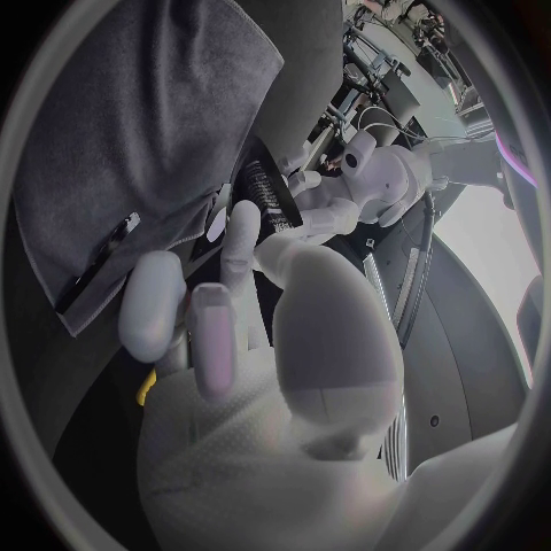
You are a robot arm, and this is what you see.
Estimate the camera's range to the spot at pixel (x=210, y=127). Answer: around 155 mm
I'd like the distance from the camera to the spot at pixel (x=230, y=144). Answer: around 205 mm
How far back from the lens is the spot at pixel (x=261, y=111)? Answer: around 214 mm
How far from the camera would you say the spot at pixel (x=400, y=305) is? Answer: around 558 mm
